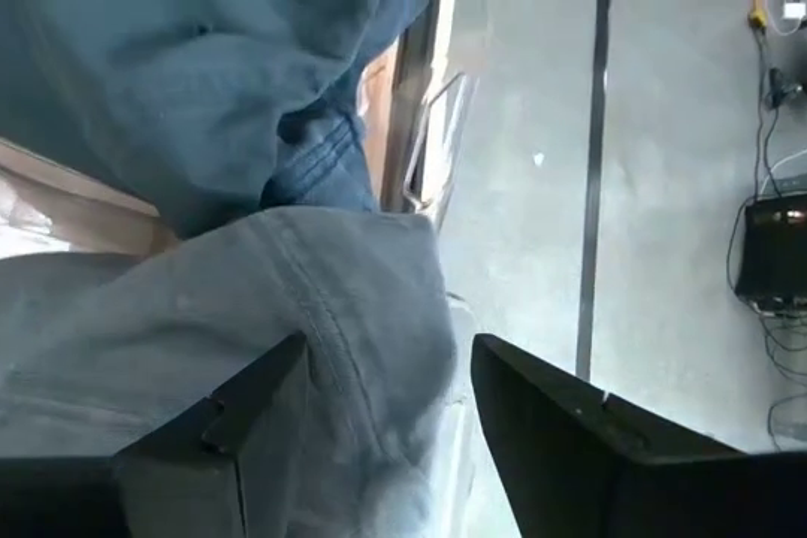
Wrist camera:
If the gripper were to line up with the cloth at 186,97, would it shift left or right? Left
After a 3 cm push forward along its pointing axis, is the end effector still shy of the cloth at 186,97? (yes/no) Yes
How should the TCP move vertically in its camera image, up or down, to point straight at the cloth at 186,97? Up
